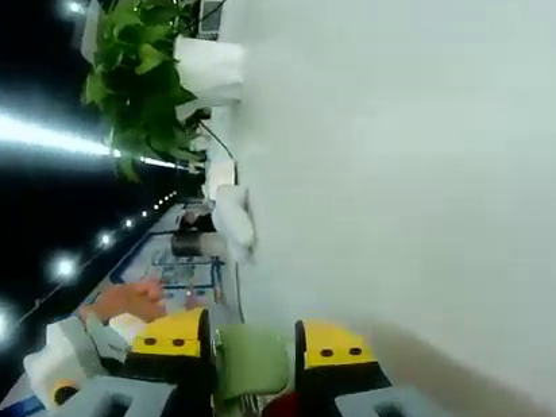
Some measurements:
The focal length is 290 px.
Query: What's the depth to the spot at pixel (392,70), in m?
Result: 0.098
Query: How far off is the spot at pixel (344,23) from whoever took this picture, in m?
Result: 0.126
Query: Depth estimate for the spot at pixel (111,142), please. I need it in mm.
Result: 410
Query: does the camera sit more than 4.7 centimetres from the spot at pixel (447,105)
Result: yes
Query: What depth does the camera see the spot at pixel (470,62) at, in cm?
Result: 6.1
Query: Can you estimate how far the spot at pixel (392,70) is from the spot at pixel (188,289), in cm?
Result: 356.9
